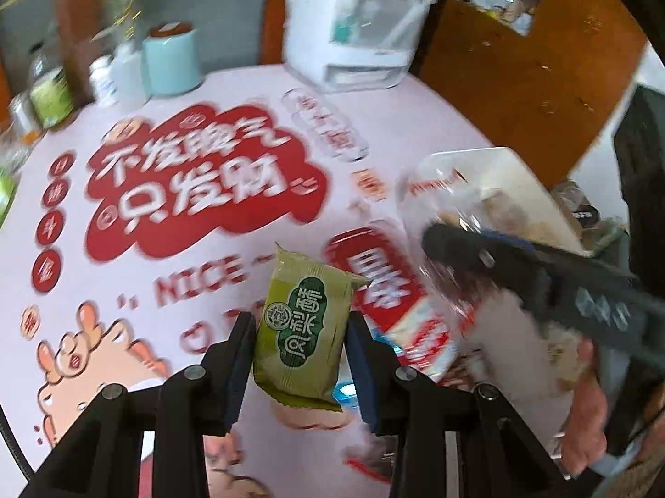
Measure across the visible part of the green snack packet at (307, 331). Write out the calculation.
Actual size: about 3.4 cm
Opposite edges: (261, 321), (343, 339)
Size in the image = sqrt((343 - 261)^2 + (339 - 321)^2) = 84 px
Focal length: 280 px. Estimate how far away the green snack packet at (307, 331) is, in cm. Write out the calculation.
Distance = focal length * actual size / size in the image = 280 * 3.4 / 84 = 11.3 cm
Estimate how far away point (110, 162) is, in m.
0.34
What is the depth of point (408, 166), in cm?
40.7
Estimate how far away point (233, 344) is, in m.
0.10
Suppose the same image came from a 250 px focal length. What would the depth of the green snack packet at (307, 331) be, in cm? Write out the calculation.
Distance = focal length * actual size / size in the image = 250 * 3.4 / 84 = 10.1 cm
